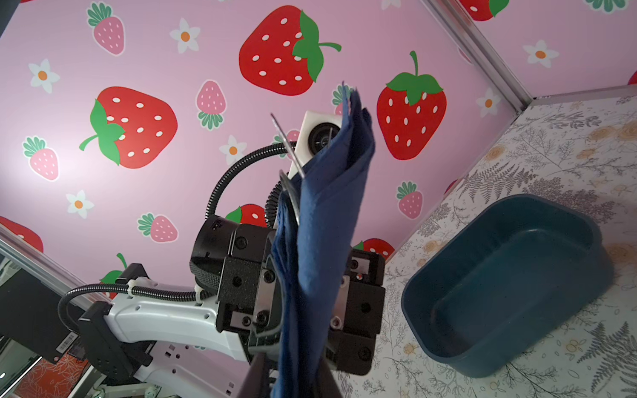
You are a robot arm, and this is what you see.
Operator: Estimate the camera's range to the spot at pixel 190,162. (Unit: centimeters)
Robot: 64.8 centimeters
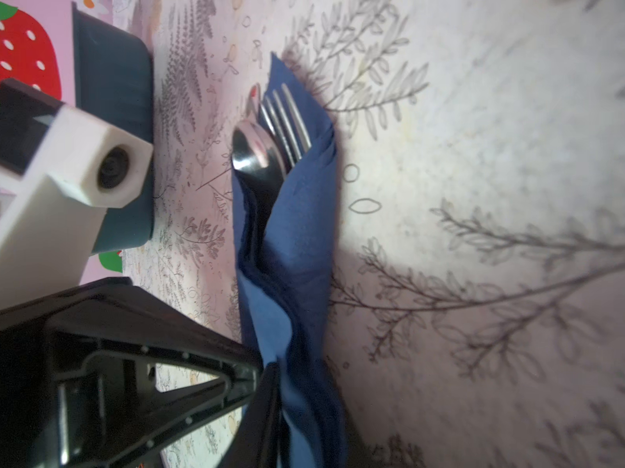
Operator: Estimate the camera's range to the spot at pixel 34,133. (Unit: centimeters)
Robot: 9.1 centimeters
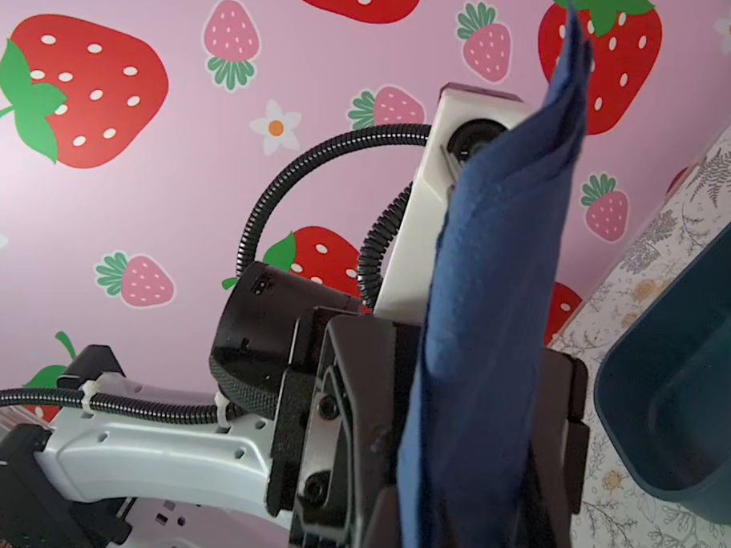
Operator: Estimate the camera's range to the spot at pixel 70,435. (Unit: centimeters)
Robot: 36.3 centimeters
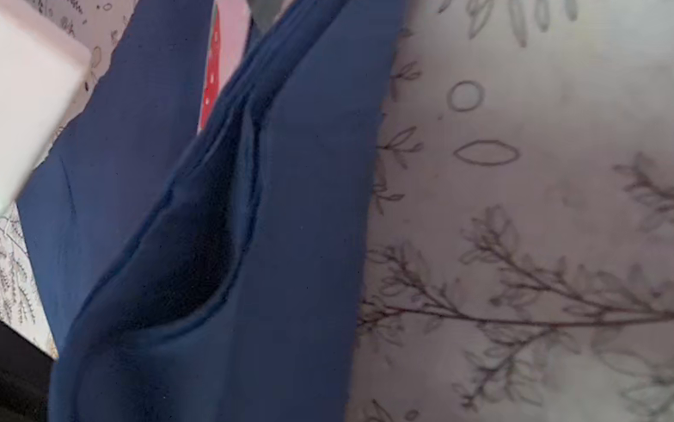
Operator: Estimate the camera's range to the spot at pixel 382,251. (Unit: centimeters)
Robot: 13.5 centimeters
